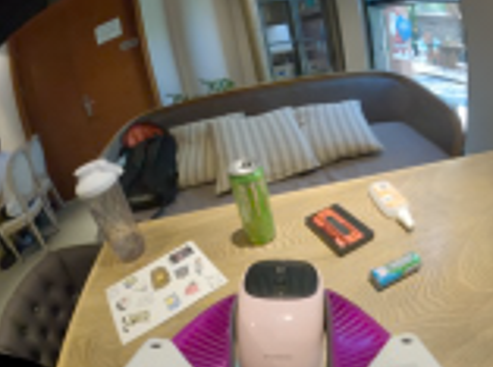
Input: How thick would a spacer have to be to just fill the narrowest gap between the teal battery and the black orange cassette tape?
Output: 0.07 m
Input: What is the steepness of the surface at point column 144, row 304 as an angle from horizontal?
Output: 0 deg
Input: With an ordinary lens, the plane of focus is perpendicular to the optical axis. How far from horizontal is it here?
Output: 62 deg
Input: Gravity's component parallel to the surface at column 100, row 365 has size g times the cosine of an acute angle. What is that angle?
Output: 90 deg
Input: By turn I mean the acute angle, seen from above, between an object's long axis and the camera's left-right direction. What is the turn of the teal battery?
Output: 12 deg
